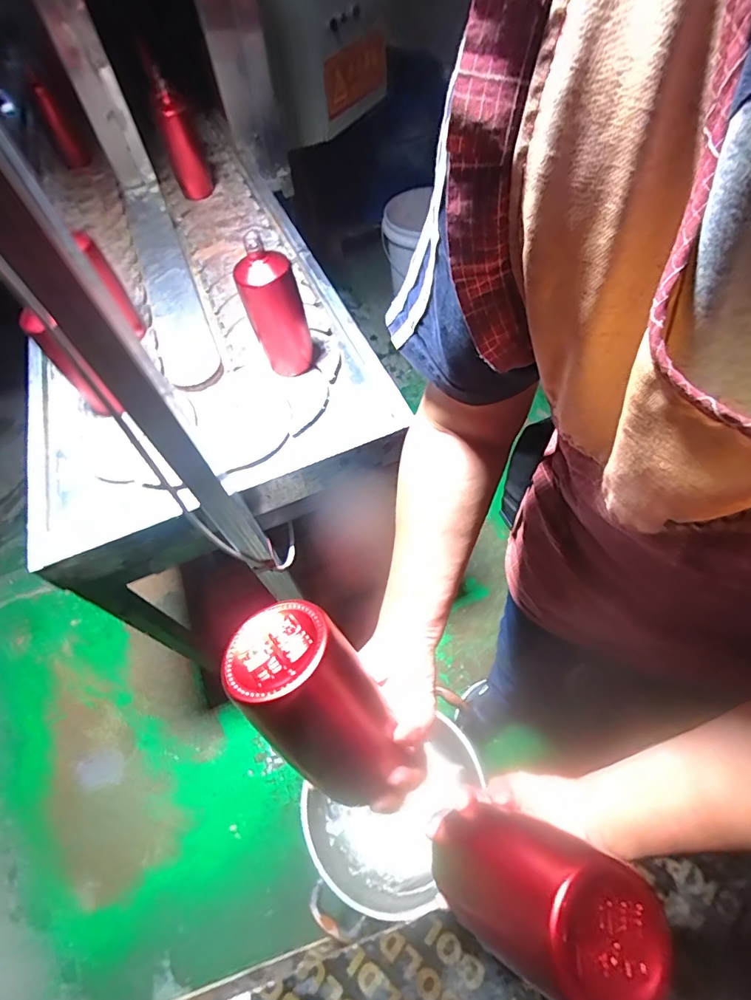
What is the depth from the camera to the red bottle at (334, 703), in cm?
34.2
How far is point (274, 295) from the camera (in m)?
0.690
